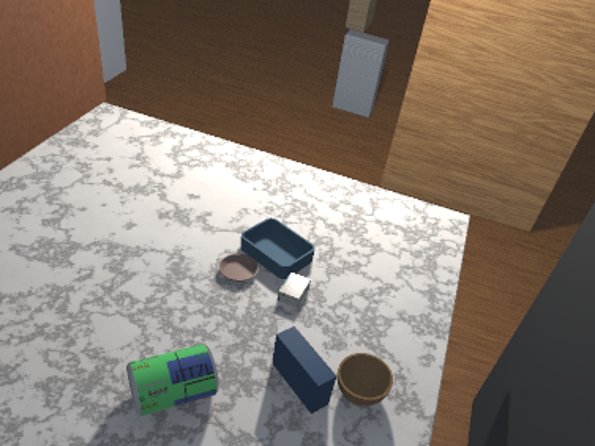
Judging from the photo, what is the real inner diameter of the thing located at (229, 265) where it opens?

Roughly 6.5 centimeters

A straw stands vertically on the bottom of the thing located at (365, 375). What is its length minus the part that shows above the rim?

Roughly 4.3 centimeters

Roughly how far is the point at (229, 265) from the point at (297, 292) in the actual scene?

Roughly 14.3 centimeters

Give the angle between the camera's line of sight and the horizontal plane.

Roughly 38°

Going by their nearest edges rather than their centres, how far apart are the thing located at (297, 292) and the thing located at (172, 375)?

Roughly 18.2 centimeters

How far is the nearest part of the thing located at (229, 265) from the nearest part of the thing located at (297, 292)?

Roughly 5.5 centimeters

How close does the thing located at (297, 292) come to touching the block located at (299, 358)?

Roughly 10.2 centimeters

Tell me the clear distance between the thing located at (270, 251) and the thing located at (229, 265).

Roughly 1.0 centimeters

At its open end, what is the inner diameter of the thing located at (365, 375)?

Roughly 7.6 centimeters

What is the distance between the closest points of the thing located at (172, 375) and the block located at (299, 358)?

Roughly 9.7 centimeters

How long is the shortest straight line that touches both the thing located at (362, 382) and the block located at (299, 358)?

Roughly 1.2 centimeters

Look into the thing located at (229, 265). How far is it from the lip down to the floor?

Roughly 1.0 centimeters

